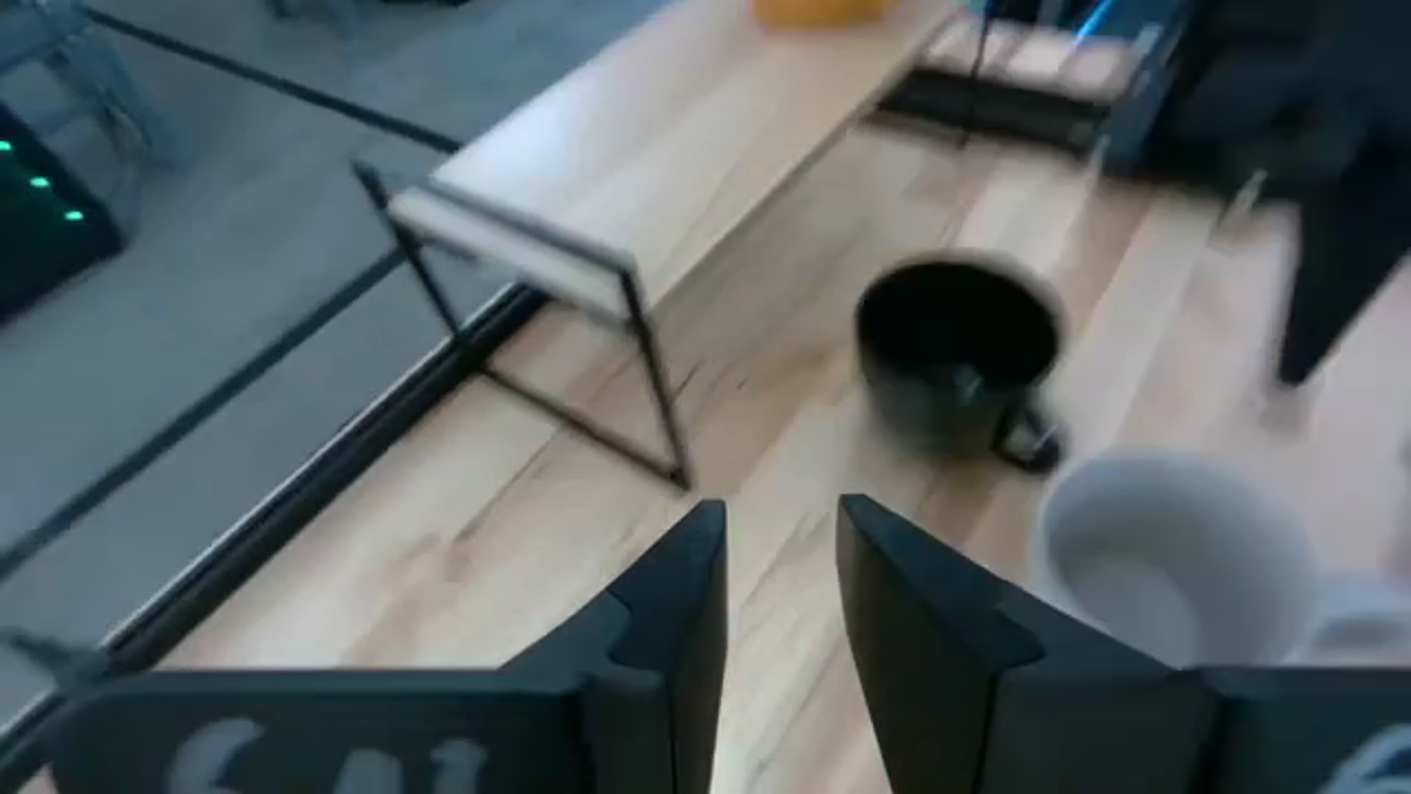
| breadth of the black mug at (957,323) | 0.102 meters. |
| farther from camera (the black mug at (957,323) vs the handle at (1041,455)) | The black mug. |
